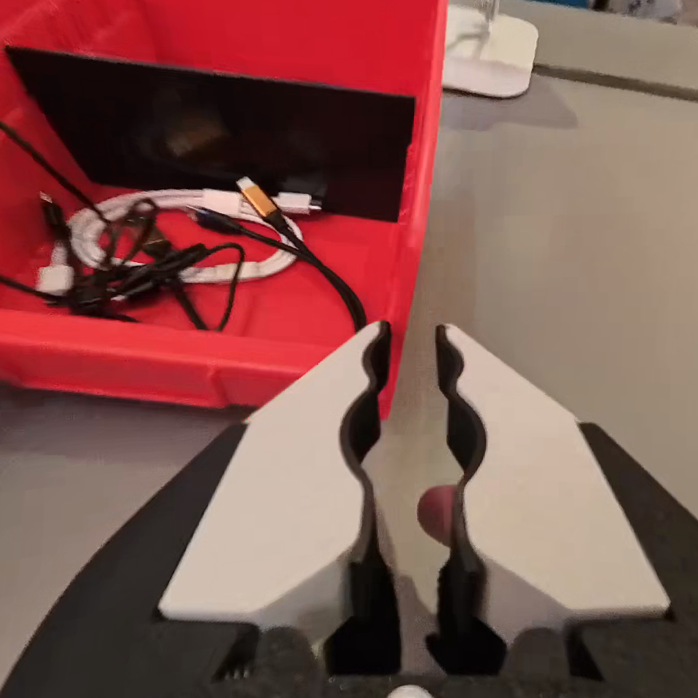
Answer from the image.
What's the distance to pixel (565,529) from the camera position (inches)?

about 2.7 in

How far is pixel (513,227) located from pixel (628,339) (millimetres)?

about 102 mm

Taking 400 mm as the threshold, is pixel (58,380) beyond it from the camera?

no

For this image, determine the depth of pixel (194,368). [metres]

about 0.180 m

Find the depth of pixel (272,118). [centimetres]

about 26.4 cm

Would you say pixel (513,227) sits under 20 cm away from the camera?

no

